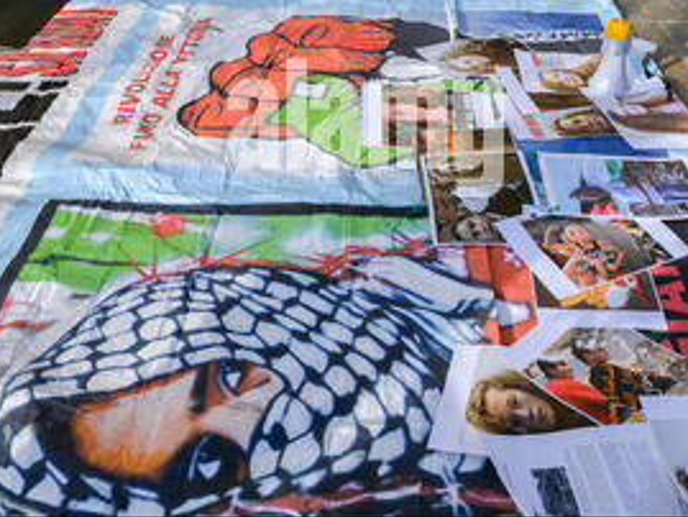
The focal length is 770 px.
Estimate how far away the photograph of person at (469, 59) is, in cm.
254.7
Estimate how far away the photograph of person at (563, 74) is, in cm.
245.1
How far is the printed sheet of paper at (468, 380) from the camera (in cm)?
138.8
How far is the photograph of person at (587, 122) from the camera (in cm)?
218.8
